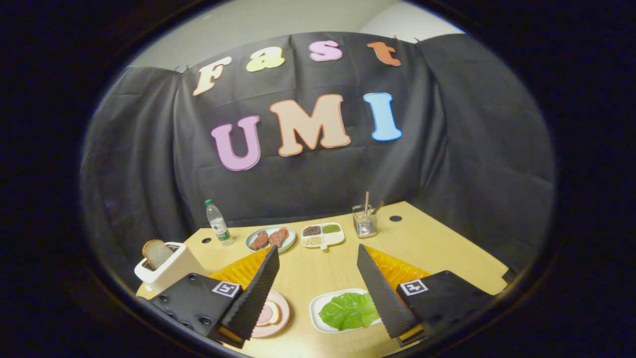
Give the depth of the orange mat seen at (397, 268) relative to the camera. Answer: 3.6 inches
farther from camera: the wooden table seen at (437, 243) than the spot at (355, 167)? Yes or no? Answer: no
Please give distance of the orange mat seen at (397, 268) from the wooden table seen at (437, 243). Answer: 17.8 inches
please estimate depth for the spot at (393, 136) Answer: 31.5 inches
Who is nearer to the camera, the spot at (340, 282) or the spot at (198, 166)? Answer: the spot at (340, 282)
